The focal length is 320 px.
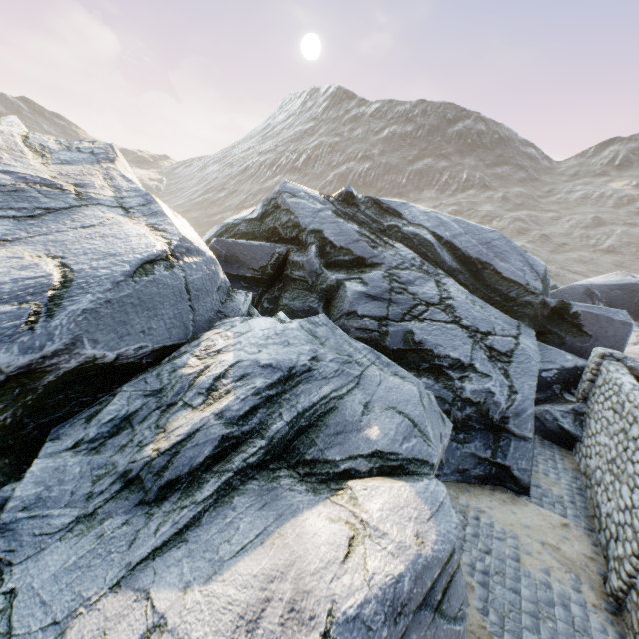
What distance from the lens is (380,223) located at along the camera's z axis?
1325cm

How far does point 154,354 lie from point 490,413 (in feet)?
26.0

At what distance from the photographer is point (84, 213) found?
7.26m

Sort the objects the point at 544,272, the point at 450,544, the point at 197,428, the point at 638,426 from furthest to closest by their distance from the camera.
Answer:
the point at 544,272 → the point at 638,426 → the point at 197,428 → the point at 450,544

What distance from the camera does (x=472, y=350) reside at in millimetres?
8828

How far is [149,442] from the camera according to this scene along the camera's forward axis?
15.4ft

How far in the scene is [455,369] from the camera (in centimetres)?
858

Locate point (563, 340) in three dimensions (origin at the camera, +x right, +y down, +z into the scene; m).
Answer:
(9.12, 0.80, 11.94)

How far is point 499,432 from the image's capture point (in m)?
8.10

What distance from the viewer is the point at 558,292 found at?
59.3 feet

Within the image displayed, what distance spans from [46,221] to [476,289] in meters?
13.0

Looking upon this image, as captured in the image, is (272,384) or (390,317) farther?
(390,317)

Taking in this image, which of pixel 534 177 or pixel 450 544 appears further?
pixel 534 177

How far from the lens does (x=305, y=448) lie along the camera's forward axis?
500cm

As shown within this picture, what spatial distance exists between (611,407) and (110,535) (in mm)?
11162

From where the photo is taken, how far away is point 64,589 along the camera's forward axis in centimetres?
336

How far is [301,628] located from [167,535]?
1.85m

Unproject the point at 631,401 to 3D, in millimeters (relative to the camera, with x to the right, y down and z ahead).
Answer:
(7313, 1931, 7488)

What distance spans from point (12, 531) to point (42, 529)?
0.31 metres

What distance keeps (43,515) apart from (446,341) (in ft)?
28.6

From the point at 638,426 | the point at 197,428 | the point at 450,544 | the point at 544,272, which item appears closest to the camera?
the point at 450,544

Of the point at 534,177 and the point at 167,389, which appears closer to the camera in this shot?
the point at 167,389

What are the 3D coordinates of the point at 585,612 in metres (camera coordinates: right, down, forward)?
(4.53, 4.99, 5.44)
